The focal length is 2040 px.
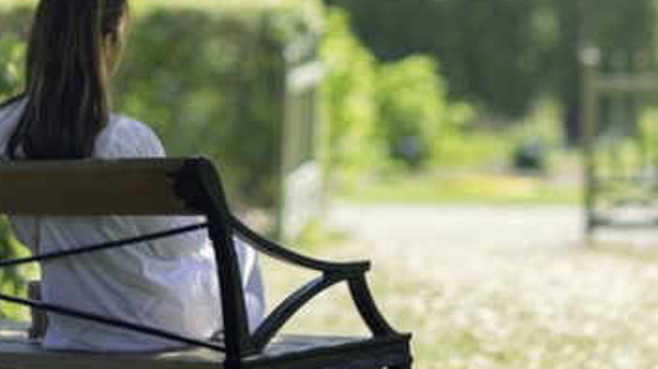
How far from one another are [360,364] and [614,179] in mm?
9957

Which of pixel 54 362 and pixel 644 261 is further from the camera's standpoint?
pixel 644 261

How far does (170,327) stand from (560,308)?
5173 mm

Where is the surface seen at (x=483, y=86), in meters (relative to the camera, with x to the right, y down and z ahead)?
(2.79, -1.76, 36.75)

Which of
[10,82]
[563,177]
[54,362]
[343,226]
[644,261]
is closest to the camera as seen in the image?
[54,362]

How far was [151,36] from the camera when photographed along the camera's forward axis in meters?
14.0

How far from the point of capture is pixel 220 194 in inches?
189

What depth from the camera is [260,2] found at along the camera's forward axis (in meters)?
14.0

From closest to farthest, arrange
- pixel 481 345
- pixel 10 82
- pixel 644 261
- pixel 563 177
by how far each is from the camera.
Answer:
pixel 10 82 < pixel 481 345 < pixel 644 261 < pixel 563 177

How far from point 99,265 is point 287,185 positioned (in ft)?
28.1

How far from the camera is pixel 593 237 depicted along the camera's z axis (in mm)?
14769

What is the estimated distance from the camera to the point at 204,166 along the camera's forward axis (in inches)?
187

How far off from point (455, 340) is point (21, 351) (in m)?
4.09

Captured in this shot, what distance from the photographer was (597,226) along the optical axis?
579 inches

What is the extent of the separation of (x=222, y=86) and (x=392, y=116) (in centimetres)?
1339

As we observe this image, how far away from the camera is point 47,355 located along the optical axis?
5228 mm

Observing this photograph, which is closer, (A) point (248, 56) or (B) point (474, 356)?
(B) point (474, 356)

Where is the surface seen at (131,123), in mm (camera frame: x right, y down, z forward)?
(-522, -160, 5428)

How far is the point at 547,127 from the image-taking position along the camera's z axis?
36038 mm

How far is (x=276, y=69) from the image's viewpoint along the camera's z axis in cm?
1394

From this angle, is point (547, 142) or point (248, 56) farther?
point (547, 142)

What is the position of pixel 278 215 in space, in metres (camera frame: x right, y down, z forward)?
(-0.34, 0.21, 13.79)

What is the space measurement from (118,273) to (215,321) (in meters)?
0.29
